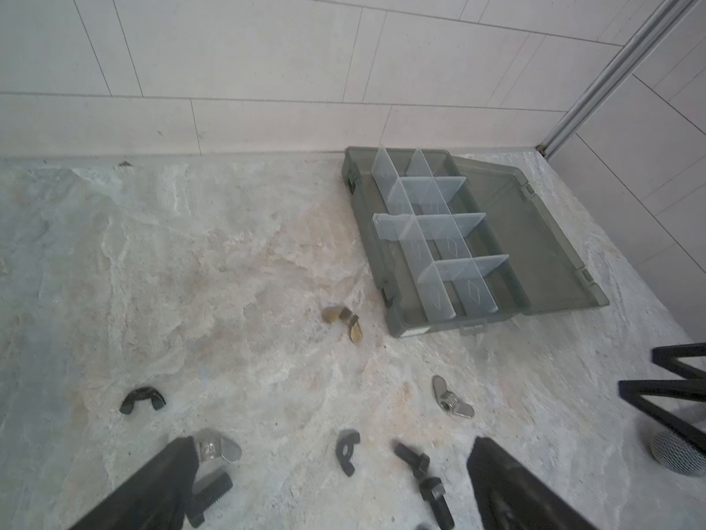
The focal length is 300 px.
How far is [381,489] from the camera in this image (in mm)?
296

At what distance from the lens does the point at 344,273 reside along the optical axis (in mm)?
422

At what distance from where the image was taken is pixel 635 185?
2.168ft

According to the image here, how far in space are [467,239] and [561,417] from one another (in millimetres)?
268

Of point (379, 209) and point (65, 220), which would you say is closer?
point (65, 220)

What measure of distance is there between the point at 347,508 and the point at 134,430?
219mm

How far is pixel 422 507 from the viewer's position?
29.8 centimetres

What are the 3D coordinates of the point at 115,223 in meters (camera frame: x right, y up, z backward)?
(-0.310, 0.050, -0.366)

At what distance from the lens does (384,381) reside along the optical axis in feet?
1.167

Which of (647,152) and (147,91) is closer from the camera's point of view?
(147,91)

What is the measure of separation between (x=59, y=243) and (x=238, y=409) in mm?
291

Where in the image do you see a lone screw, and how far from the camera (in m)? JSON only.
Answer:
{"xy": [212, 491], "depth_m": 0.245}

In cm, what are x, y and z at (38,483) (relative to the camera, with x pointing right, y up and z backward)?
(-27.1, -17.5, -22.4)

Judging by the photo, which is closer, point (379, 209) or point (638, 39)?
point (379, 209)

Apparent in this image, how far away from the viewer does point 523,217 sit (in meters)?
0.596

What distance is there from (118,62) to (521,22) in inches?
23.51

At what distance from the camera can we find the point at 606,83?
0.673m

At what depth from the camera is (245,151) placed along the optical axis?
1.691ft

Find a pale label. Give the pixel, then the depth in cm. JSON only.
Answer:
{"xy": [413, 332], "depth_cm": 37.2}
